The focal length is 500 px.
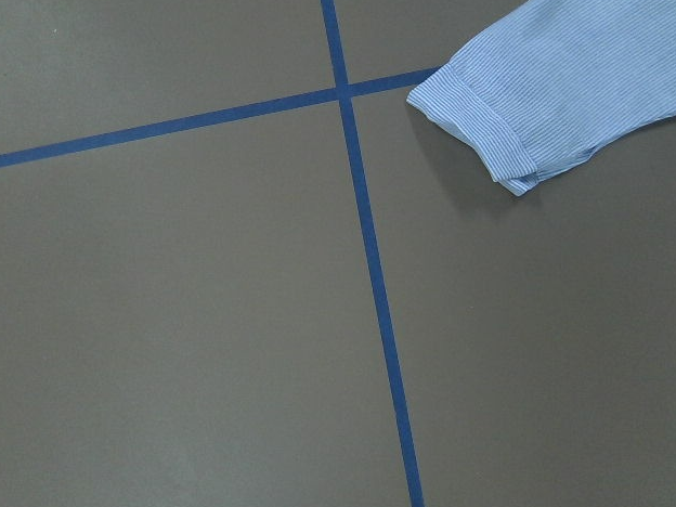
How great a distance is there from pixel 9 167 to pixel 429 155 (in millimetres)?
339

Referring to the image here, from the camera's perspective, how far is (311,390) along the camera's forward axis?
398 mm

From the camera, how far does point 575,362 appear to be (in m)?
0.387

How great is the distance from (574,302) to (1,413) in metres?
0.470

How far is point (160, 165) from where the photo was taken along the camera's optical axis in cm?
40.2

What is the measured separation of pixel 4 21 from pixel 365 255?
0.349 m

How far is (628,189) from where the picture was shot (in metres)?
0.383

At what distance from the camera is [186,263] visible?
0.402 m

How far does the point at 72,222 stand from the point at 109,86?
114 mm

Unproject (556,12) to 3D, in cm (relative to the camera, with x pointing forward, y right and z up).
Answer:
(38.0, 16.4, 18.2)

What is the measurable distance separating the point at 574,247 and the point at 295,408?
25.0 centimetres

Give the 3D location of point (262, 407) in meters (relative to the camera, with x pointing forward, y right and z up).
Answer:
(0.400, -0.060, -0.123)

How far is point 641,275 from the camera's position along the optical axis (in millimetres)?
383

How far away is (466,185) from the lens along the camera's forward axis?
39.0 cm

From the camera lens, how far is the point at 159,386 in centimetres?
40.5

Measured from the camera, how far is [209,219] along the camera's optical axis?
1.314ft

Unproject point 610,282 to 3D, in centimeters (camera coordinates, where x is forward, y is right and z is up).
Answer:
(38.5, 20.8, -2.2)

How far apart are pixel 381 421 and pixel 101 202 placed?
284 millimetres
